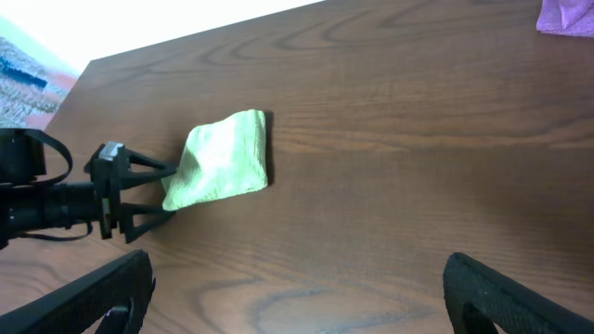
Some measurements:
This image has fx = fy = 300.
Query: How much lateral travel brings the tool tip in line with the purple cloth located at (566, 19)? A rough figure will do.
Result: 31cm right, more or less.
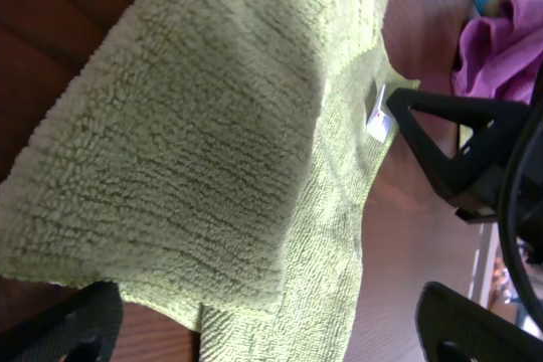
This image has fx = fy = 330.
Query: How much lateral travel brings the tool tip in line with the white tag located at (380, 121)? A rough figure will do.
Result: 8cm right, more or less.
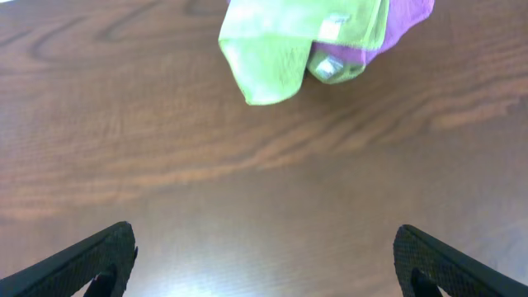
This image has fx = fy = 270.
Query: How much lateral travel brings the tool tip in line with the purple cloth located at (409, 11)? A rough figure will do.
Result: 20cm right, more or less.
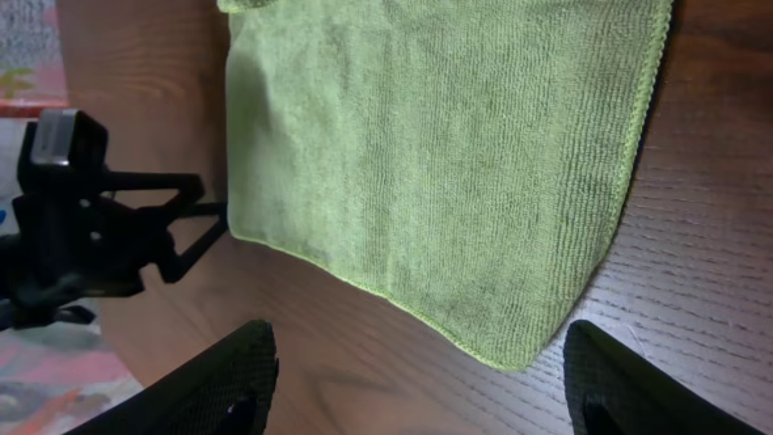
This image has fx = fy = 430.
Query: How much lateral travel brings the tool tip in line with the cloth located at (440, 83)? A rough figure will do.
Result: 1cm right, more or less.
